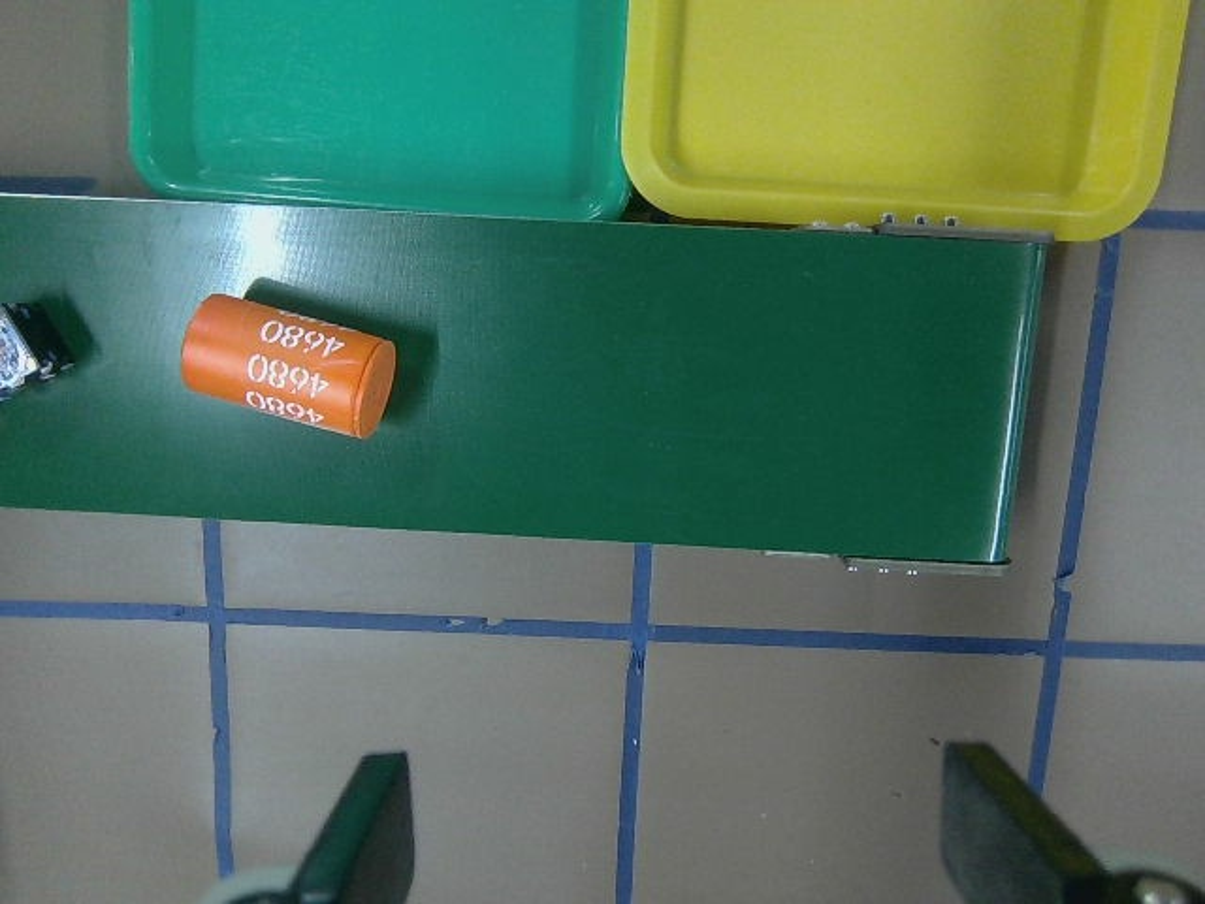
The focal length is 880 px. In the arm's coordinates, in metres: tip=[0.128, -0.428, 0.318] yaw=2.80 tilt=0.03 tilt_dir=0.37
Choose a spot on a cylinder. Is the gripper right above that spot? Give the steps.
Cylinder: pixel (277, 362)
Spot straight below the gripper: (645, 502)
Offset right in the image ≈ -0.161 m
Offset up in the image ≈ 0.070 m
Image right, in the arm's axes = (cos(yaw), sin(yaw)) = (cos(2.80), sin(2.80)) = (-0.942, 0.335)
Image up, in the arm's axes = (-sin(yaw), cos(yaw)) = (-0.335, -0.942)
Move = offset right × image right + offset up × image up = -0.161 × (-0.942, 0.335) + 0.070 × (-0.335, -0.942) = (0.128, -0.120) m
New position = tip + move = (0.128, -0.428) + (0.128, -0.120) = (0.256, -0.548) m
Length of the move = √(0.128² + (-0.120)²) = 0.175 m
Lined up (within 0.02 m)? 0.175 ≥ 0.02, so no
